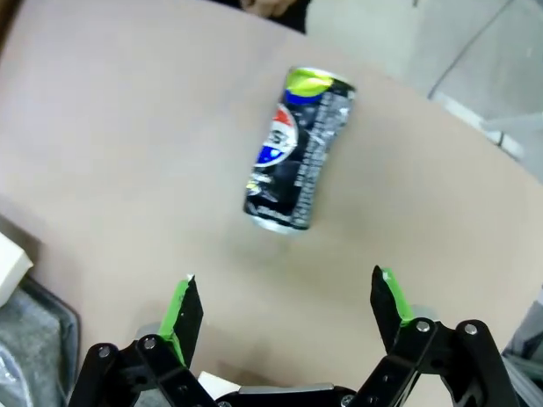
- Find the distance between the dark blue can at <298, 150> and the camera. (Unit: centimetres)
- 21 centimetres.
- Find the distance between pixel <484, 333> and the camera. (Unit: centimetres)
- 8 centimetres.
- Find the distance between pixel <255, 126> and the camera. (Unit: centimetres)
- 25 centimetres.
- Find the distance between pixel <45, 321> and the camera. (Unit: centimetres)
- 25 centimetres.
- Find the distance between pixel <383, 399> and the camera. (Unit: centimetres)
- 7 centimetres.
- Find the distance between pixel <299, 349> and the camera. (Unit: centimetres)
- 27 centimetres.
